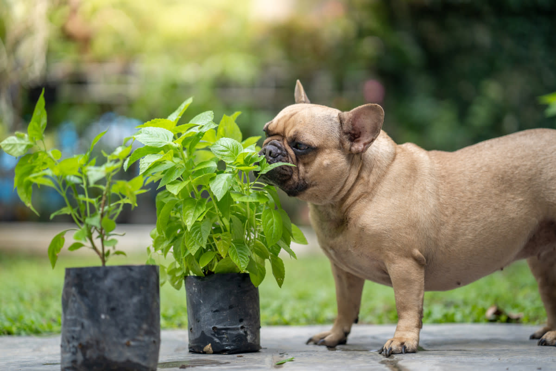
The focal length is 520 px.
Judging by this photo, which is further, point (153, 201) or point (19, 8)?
point (153, 201)

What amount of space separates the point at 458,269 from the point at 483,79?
28.9 ft

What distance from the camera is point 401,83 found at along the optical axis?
1161 cm

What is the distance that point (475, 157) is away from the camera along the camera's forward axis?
3.28m

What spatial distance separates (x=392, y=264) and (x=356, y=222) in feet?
1.00

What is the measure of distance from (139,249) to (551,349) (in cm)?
882

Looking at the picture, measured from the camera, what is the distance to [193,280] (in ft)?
9.47

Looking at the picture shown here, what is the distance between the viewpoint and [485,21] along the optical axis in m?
11.0

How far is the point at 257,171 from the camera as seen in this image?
2.94 m

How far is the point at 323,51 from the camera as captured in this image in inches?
458

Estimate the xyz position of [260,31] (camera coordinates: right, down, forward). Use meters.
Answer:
(-0.41, -3.57, 12.10)

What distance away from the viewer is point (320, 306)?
213 inches

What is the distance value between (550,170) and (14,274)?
7.41 metres

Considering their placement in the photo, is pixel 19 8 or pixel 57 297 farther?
pixel 19 8

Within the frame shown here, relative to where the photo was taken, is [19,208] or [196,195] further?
[19,208]

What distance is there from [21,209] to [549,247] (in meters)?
10.9

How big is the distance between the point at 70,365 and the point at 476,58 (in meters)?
10.8

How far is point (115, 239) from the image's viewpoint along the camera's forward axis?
94.1 inches

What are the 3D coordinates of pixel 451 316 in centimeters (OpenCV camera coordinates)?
(150, 113, 451)

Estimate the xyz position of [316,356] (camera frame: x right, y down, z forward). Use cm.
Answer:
(20, 90, 272)

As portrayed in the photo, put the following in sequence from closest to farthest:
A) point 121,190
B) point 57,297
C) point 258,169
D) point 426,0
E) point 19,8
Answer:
point 121,190 → point 258,169 → point 57,297 → point 19,8 → point 426,0

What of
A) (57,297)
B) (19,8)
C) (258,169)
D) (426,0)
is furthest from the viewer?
(426,0)

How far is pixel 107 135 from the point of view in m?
11.4
